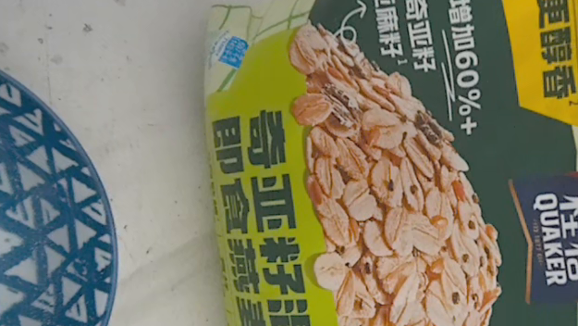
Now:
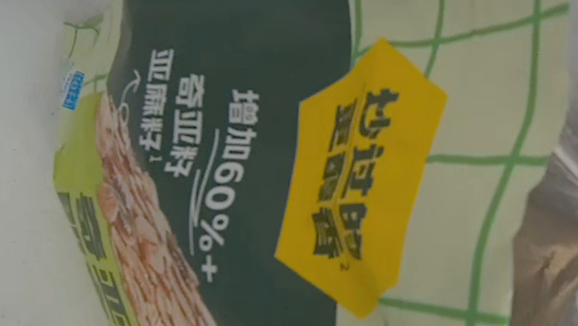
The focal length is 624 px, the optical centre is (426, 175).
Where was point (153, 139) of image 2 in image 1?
moved
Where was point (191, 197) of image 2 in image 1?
moved
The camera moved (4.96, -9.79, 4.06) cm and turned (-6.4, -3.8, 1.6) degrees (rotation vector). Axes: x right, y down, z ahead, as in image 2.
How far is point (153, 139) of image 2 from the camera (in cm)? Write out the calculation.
In image 1: it moved, so can't triangulate
Depth ~ 14.2 cm
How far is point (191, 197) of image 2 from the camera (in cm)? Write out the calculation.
In image 1: it moved, so can't triangulate
Depth ~ 13.2 cm
